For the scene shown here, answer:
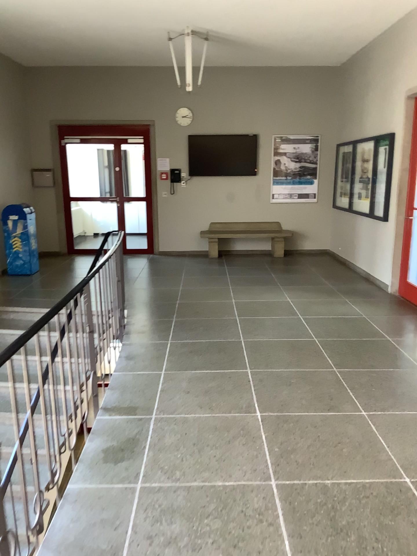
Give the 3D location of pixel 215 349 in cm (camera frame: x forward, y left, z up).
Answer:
(414, -7, -70)

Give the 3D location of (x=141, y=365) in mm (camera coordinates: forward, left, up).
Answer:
(3842, 553, -774)

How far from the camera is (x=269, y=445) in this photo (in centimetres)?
267

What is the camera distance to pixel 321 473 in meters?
2.41

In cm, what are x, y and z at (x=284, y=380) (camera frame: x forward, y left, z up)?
(349, -58, -82)

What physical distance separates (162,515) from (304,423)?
111 cm

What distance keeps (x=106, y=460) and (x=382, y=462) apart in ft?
4.93

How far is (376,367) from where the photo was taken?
12.1 feet

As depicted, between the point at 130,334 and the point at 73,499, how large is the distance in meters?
2.36

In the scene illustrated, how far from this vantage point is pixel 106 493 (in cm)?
229

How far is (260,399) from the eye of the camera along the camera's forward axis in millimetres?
3199

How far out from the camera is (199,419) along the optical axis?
9.76ft

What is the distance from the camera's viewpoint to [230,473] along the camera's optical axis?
2424 millimetres

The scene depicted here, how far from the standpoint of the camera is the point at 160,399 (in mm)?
3254

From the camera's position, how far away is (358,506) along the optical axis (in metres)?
2.18
